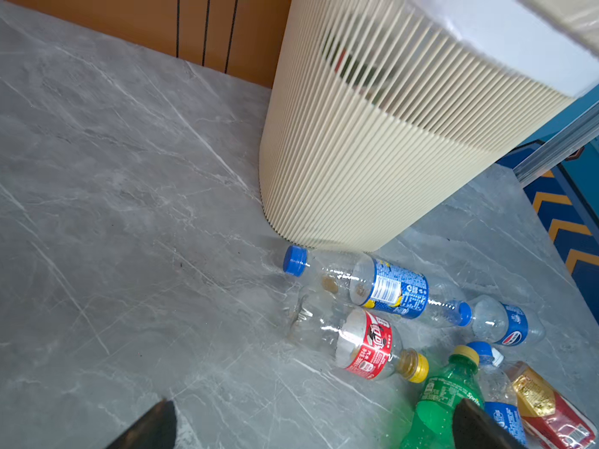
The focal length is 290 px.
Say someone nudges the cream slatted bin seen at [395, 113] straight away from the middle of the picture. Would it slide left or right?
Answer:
right
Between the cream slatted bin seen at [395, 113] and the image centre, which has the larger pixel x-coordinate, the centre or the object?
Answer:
the object
